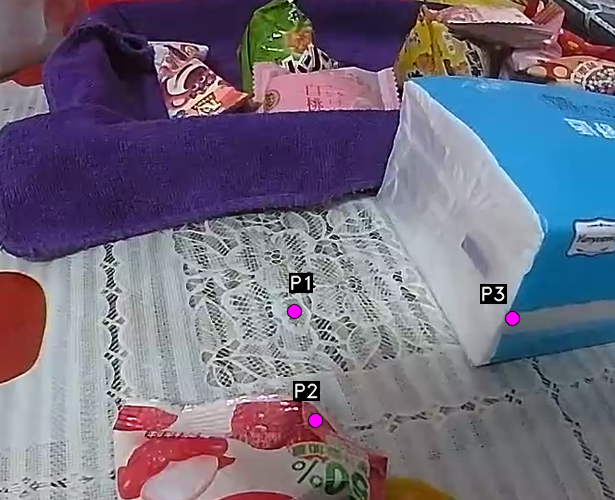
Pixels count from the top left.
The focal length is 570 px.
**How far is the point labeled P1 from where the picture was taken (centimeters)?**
Depth: 17 cm.

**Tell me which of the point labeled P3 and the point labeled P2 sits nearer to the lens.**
I'd say the point labeled P2.

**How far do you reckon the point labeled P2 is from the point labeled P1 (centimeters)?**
Estimated: 6 cm.

